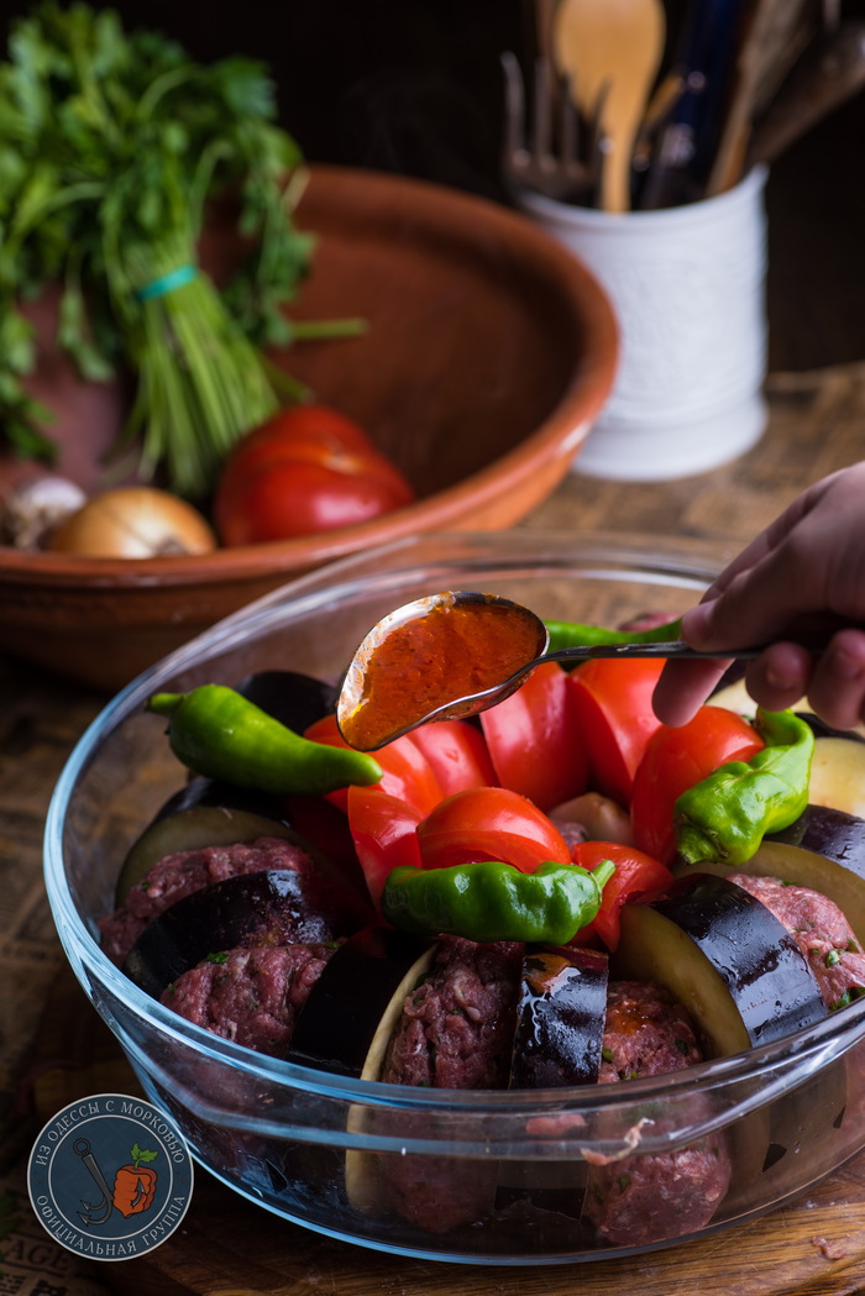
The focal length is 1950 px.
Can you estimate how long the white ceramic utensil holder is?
Estimated 0.130 metres.

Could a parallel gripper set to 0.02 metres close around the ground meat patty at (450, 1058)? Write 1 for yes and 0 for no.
0

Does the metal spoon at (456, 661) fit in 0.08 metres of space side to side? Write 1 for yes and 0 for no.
1

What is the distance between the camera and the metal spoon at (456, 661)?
Around 0.576 metres.

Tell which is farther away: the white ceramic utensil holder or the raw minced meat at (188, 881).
The white ceramic utensil holder lies farther out.

